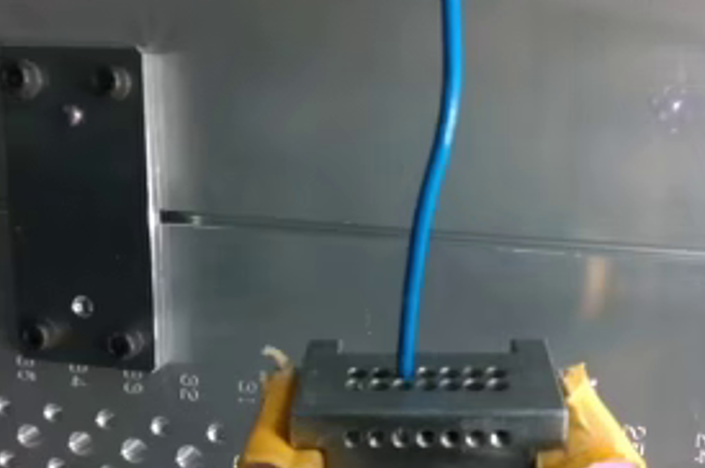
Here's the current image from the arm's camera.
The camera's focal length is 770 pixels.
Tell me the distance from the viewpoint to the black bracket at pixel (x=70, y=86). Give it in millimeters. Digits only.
233
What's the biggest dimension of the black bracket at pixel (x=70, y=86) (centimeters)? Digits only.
10
